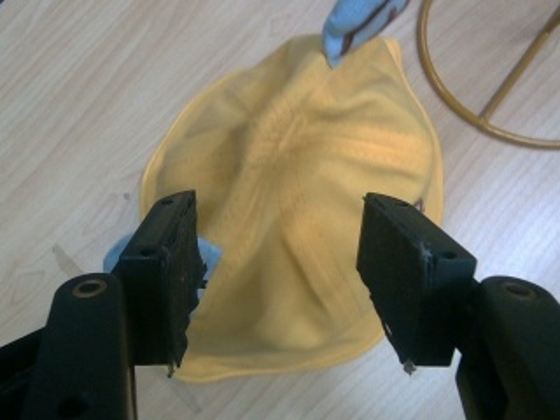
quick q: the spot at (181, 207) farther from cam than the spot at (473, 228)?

no

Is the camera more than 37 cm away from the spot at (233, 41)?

no

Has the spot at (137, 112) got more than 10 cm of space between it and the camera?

yes

